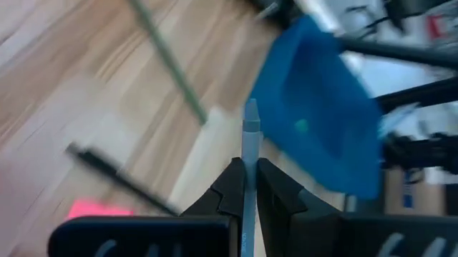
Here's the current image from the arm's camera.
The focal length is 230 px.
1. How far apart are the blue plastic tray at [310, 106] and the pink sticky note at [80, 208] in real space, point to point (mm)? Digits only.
367
